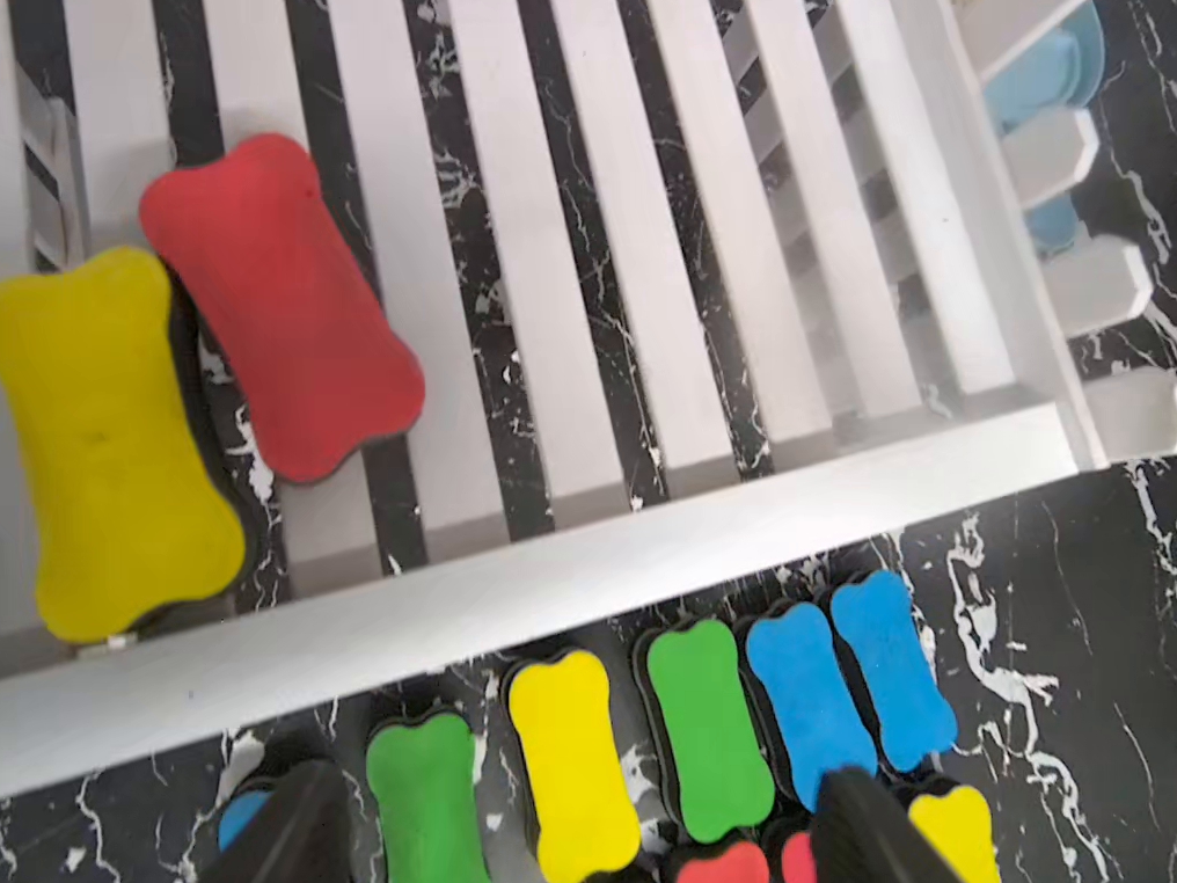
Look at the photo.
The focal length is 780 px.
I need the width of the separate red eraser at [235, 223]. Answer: 3.2 cm
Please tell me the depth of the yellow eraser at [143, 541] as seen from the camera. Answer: 14.9 cm
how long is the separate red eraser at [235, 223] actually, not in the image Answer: 6.5 cm
